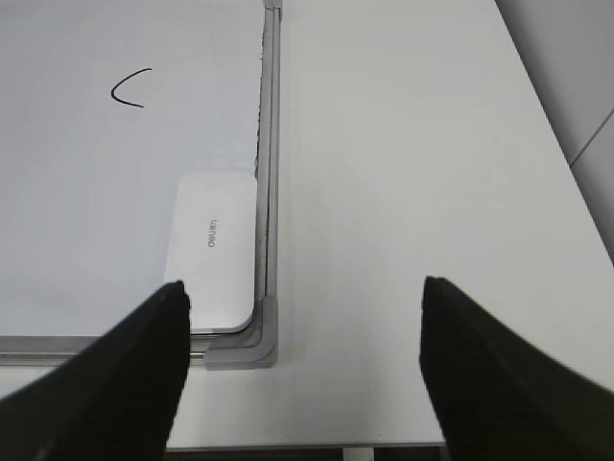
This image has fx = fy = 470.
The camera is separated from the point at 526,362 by 8 cm.
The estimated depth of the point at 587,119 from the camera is 46 cm.
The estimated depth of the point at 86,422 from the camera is 7 cm.
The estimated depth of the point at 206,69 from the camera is 48 cm.
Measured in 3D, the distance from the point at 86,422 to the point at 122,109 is 42 cm.
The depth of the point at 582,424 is 6 cm.
